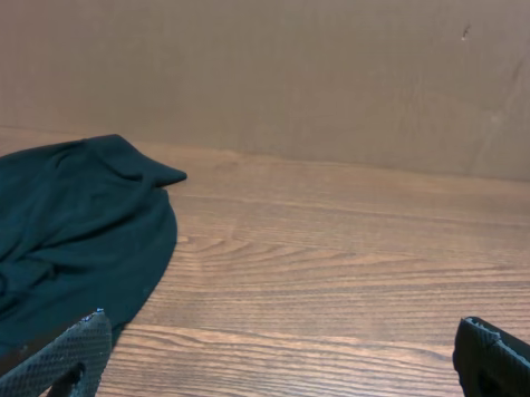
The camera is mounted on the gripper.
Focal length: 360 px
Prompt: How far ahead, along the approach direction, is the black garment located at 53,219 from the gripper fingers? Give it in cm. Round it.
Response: approximately 26 centimeters

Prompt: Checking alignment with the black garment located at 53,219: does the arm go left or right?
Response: left

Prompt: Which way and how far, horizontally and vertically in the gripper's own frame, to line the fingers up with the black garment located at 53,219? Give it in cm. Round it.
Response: 24 centimeters left / 11 centimeters down

